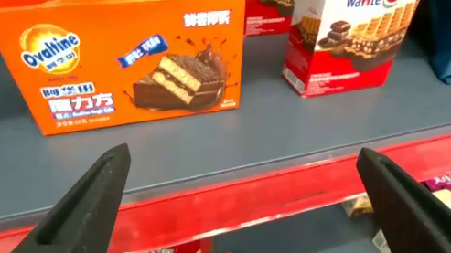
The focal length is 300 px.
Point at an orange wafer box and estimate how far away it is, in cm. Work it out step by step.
Pixel: (119, 62)
Opposite edges: (8, 67), (241, 67)
Size in the image = 241 − 8 = 233 px
Actual size ≈ 18.5 cm
Depth = focal length × actual size ÷ size in the image = 300 × 18.5 ÷ 233 = 23.8 cm
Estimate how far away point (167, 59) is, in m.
0.250
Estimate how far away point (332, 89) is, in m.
0.318
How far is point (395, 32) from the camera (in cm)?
28.4
